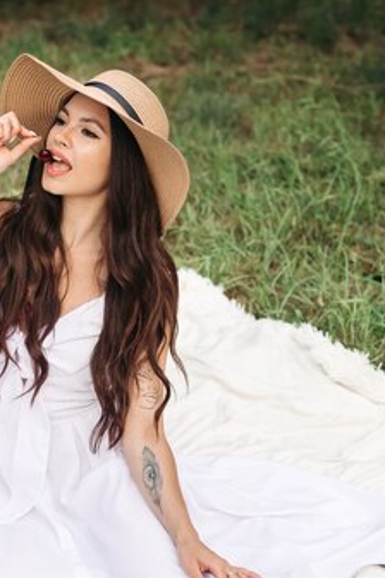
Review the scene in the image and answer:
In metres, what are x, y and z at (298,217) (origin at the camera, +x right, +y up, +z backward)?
(0.48, 0.32, -6.48)

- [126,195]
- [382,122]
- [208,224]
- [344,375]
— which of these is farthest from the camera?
[382,122]

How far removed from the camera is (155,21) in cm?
983

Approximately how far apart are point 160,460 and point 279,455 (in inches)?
43.7

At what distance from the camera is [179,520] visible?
12.4 feet

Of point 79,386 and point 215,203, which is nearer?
point 79,386

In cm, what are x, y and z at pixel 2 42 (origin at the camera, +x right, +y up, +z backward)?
(-124, 161, -940)

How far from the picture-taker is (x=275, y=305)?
586 cm

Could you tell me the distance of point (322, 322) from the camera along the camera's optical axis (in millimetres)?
5716

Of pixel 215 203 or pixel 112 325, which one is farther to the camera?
pixel 215 203

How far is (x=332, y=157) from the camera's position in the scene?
279 inches

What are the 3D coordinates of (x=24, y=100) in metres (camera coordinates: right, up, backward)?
(-0.47, 0.53, -4.03)

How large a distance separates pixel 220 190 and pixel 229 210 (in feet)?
0.77

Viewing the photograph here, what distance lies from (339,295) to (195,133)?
2.04m

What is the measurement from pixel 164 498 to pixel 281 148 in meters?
3.68

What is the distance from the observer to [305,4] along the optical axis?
1028 centimetres

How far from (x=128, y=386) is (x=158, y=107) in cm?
76

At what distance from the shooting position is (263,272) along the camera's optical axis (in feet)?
19.8

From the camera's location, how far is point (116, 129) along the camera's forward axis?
12.6 feet

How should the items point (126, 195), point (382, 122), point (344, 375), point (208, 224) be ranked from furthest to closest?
1. point (382, 122)
2. point (208, 224)
3. point (344, 375)
4. point (126, 195)

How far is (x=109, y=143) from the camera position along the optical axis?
3.84 metres

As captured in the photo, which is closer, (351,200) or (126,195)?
(126,195)

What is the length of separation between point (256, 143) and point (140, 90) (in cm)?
356
